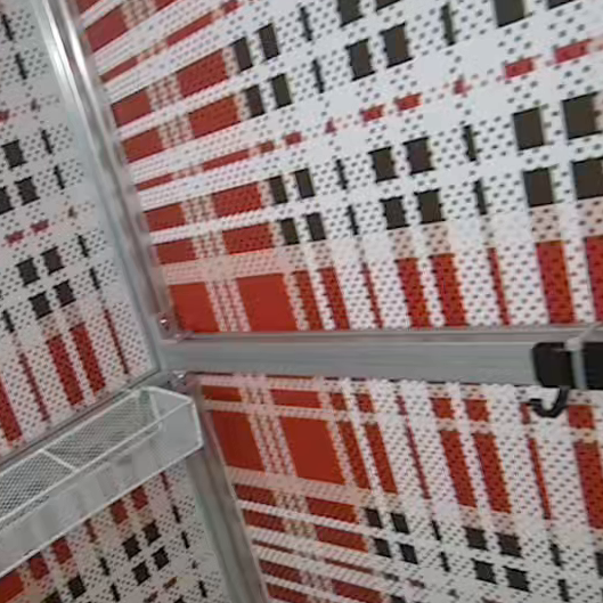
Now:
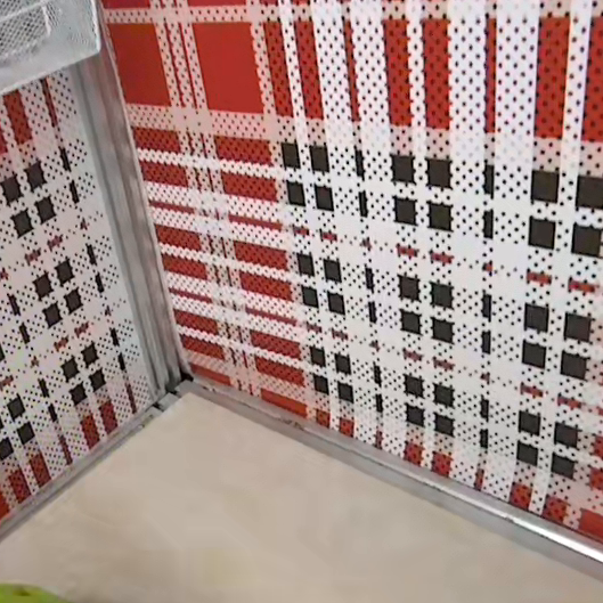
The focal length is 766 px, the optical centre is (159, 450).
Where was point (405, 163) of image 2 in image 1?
[477, 534]
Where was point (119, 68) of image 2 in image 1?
[219, 443]
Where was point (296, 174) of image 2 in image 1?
[381, 533]
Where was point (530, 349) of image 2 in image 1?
out of view
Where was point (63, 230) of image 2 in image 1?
[176, 573]
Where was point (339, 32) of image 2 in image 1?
[402, 434]
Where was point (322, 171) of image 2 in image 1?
[403, 532]
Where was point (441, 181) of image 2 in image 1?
[513, 552]
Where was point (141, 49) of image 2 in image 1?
[237, 429]
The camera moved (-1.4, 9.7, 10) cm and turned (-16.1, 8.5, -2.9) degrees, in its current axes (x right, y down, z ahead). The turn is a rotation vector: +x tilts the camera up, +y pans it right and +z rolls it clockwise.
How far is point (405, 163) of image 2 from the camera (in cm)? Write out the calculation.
Same point in image 1: (477, 534)
Lens distortion: small, but non-square pixels can throw off triangulation
Depth by eye ≈ 59.6 cm
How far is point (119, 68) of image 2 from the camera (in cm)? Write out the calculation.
Same point in image 1: (219, 443)
Lens distortion: small, but non-square pixels can throw off triangulation
Depth by eye ≈ 76.2 cm
